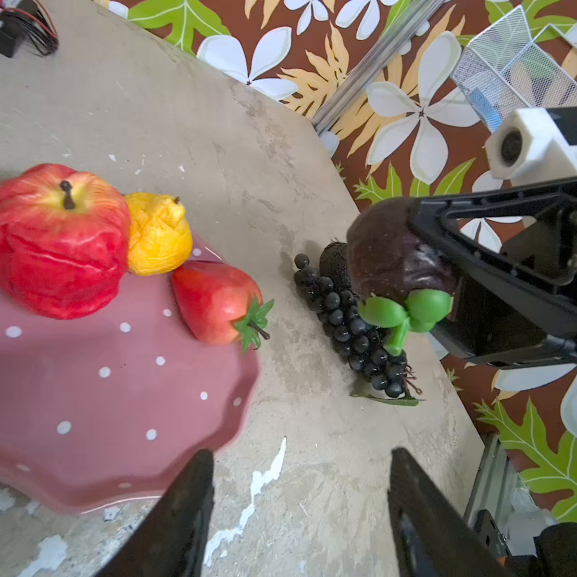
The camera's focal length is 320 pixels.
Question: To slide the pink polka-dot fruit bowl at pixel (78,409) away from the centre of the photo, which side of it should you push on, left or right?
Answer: Right.

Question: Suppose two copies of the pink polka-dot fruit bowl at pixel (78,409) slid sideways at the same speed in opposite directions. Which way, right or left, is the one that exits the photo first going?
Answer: Left.

